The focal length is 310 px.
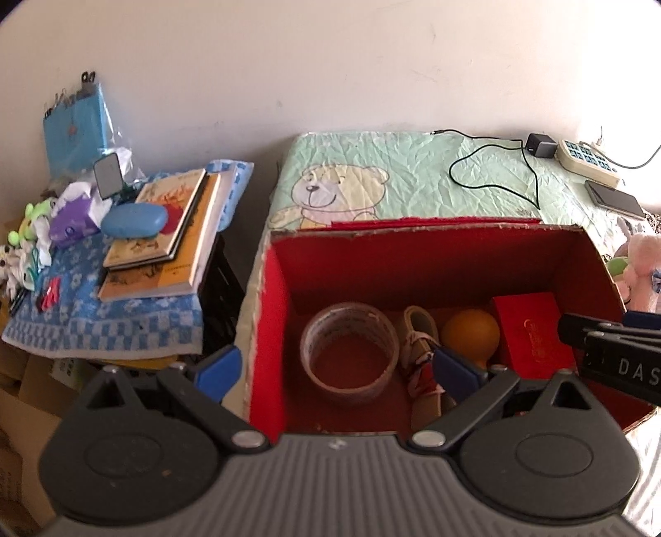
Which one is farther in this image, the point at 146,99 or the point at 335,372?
the point at 146,99

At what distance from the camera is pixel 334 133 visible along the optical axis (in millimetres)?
592

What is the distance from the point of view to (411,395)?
0.262 meters

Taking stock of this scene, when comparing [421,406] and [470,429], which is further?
[421,406]

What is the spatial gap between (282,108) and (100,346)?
54.5 cm

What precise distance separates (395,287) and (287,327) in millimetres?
109

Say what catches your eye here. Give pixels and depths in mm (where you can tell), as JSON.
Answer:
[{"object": "red packet", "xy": [531, 331], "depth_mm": 263}, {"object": "gourd", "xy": [469, 335], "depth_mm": 261}, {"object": "shoe", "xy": [419, 331]}, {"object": "blue cloth", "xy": [103, 326], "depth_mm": 355}, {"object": "plush toys", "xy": [638, 264]}]

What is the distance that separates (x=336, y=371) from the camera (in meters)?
0.298

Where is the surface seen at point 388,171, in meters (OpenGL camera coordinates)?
(0.080, 0.175, -0.501)

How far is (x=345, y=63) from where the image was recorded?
0.478 m

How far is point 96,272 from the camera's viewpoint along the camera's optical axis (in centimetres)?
41.4

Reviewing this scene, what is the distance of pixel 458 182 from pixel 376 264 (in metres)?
0.307

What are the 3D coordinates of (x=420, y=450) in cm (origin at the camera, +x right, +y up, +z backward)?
(1.7, -3.7, -5.6)

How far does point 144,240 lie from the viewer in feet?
1.331

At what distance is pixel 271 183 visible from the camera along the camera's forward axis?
701 millimetres

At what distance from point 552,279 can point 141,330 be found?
0.516 m

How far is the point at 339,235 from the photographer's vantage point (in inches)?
9.37

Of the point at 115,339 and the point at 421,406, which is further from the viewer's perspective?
the point at 115,339
